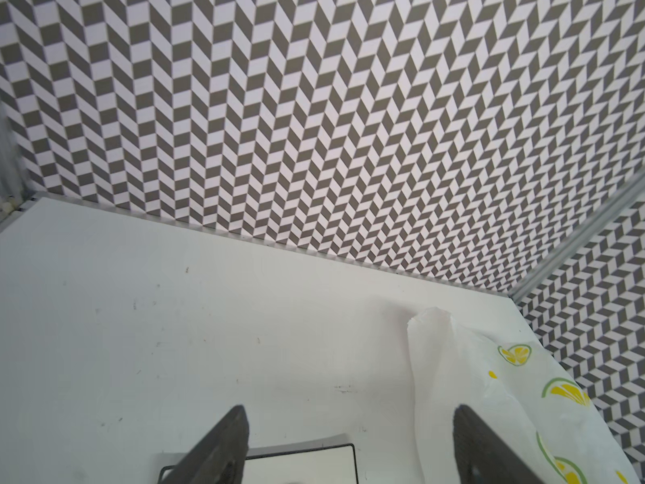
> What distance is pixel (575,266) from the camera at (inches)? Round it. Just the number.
27
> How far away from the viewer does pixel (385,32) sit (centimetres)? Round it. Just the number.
42
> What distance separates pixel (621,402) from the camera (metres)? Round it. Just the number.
0.53
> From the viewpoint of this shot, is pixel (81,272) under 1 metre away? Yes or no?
yes
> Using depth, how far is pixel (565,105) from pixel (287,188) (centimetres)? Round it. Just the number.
54
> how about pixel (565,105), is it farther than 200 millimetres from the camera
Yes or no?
yes
